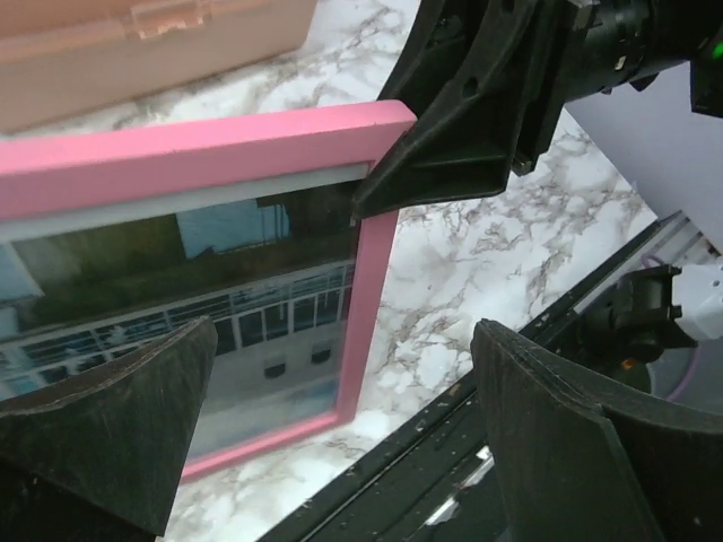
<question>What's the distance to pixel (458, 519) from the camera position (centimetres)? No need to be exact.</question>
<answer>It's 45 centimetres away.</answer>
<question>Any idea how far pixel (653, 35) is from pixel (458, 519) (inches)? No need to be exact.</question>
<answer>17 inches or so.</answer>
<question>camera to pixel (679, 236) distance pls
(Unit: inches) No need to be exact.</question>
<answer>About 27 inches from the camera.</answer>
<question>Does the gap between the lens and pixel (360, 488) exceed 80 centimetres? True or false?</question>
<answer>False</answer>
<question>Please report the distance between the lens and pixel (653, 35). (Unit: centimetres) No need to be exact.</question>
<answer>Roughly 21 centimetres.</answer>
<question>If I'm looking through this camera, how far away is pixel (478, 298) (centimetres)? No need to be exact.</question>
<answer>Roughly 55 centimetres.</answer>
